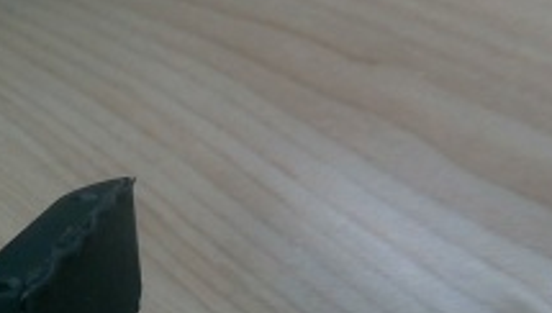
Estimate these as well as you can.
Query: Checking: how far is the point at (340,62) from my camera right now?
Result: approx. 16.9 cm
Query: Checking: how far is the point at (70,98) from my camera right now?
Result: approx. 18.6 cm
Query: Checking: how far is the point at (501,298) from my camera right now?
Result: approx. 12.4 cm
